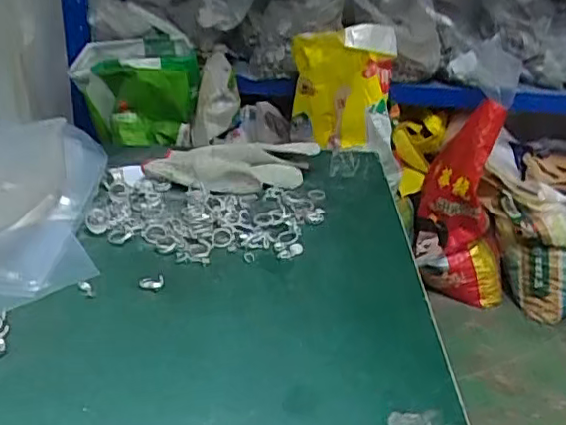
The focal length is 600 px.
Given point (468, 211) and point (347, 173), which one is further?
point (468, 211)

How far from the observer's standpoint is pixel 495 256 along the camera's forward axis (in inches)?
69.12

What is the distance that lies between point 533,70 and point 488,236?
509 millimetres

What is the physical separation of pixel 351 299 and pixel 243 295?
3.69 inches

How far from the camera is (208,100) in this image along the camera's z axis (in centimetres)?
151.6

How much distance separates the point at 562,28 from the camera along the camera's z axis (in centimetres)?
178.4

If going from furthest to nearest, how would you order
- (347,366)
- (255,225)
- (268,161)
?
(268,161) → (255,225) → (347,366)

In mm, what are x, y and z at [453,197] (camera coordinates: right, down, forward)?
(476, -43, 1677)

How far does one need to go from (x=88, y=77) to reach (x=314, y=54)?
621 mm

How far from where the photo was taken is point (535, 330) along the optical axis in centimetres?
173.7

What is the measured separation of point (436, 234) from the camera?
1.754 m

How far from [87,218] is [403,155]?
1373mm

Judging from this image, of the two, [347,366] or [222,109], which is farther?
[222,109]

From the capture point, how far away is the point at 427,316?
0.496 metres

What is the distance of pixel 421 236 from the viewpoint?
178.8 centimetres

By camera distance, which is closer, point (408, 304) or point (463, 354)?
point (408, 304)

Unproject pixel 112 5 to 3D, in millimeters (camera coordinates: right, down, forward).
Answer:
(-441, -536, 1555)

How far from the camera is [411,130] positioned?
182.2 centimetres

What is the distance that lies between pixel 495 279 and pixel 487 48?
669 mm

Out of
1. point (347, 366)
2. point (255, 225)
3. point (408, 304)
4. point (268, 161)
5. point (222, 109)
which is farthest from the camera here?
point (222, 109)

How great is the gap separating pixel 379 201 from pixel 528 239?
1.192 m

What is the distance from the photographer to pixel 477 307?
1.796 metres

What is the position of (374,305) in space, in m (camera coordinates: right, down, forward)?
(0.078, 0.079, 0.512)
